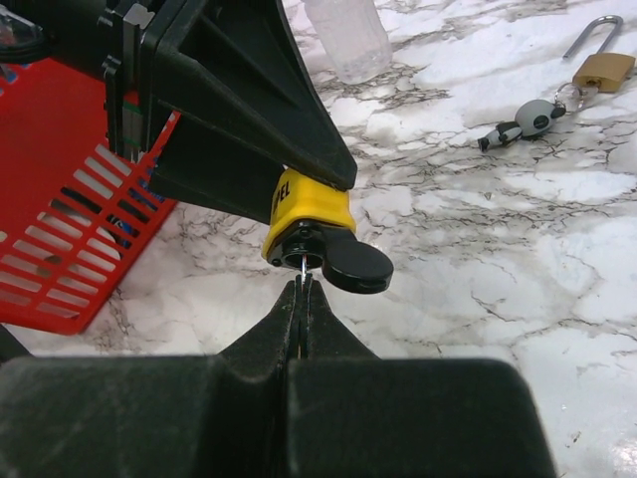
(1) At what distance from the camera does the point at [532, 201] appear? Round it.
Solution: Roughly 26 centimetres
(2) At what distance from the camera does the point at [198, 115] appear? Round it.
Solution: Roughly 14 centimetres
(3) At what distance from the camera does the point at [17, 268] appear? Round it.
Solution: Roughly 33 centimetres
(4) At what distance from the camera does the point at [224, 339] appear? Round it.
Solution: Roughly 32 centimetres
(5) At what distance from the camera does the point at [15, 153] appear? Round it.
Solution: Roughly 31 centimetres
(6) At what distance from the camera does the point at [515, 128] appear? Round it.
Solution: Roughly 28 centimetres
